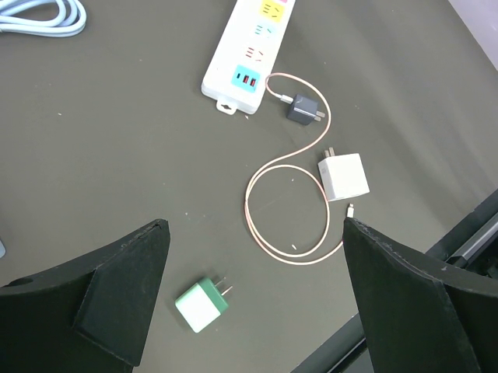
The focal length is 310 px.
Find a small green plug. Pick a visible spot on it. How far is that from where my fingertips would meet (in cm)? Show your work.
Where the fingertips would meet: pixel (254, 226), depth ~ 14.9 cm
Small green plug: pixel (201, 303), depth ~ 32.3 cm
Forward = object depth - fingertip depth = 32.3 - 14.9 = 17.4 cm
Right of the fingertips ~ -5.6 cm
Down from the fingertips ~ 10.5 cm
Total distance = sqrt(forward**2 + right**2 + down**2) = sqrt(17.4**2 + (-5.6)**2 + 10.5**2) = 21.1 cm
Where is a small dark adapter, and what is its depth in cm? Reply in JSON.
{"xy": [303, 109], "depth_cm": 41.4}
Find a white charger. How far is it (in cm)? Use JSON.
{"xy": [343, 176], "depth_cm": 40.6}
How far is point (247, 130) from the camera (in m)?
0.415
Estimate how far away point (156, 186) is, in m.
0.366
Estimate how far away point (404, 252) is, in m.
0.097
